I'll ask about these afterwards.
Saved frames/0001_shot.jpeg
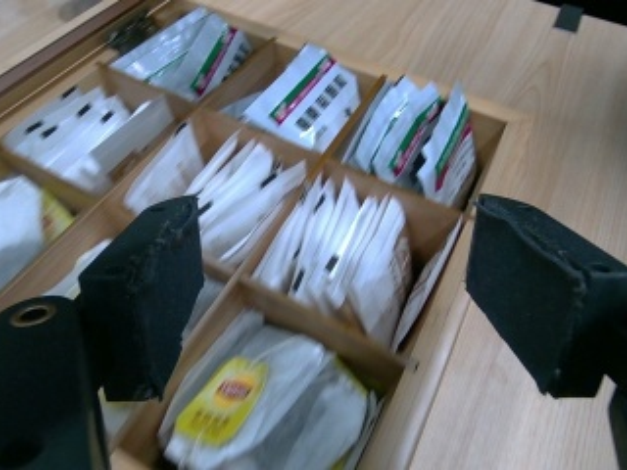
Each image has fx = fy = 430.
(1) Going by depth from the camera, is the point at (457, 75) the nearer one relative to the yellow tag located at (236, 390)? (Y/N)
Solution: N.
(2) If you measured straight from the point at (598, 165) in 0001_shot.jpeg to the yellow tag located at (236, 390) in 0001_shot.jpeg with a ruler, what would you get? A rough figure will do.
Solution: 295 mm.
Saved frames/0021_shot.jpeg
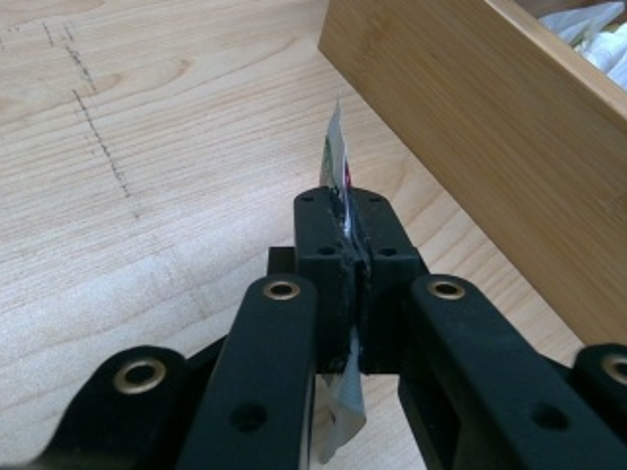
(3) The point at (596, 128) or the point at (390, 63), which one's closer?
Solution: The point at (596, 128).
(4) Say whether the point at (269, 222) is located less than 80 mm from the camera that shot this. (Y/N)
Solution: N.
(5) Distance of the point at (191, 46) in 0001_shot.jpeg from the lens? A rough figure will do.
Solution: 233 mm.
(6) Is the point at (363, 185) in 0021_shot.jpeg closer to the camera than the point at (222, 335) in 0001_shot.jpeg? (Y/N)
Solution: N.
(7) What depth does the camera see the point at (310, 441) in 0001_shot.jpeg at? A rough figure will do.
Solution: 142 mm.
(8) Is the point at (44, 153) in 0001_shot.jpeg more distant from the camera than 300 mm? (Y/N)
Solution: N.
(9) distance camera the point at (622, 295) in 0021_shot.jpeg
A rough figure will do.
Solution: 152 mm.
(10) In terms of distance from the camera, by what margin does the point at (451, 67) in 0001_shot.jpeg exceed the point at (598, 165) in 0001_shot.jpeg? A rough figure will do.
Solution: 58 mm.
